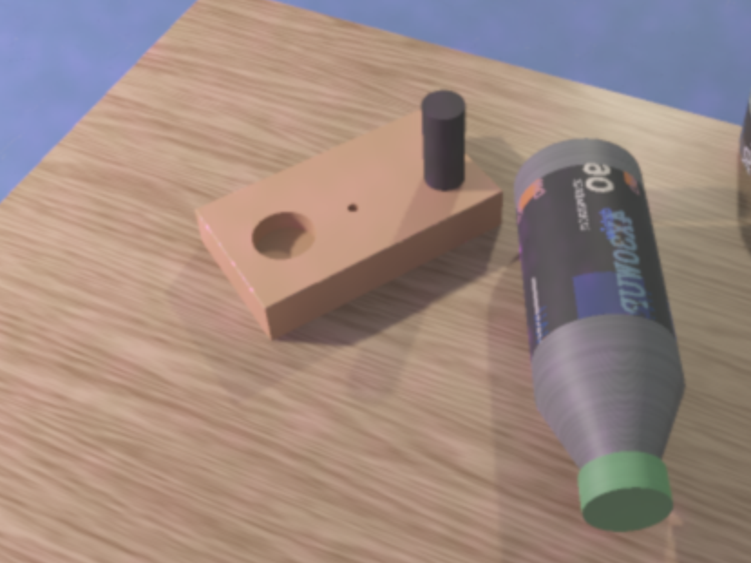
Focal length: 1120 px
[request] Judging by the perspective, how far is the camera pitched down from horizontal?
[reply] around 50°
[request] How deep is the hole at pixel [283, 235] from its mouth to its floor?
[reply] around 1.0 cm
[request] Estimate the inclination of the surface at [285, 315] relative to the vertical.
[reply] around 0°
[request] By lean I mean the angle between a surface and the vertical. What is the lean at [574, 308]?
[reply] around 63°
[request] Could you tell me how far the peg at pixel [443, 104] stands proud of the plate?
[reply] around 4.1 cm
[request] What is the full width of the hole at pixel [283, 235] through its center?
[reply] around 2.6 cm
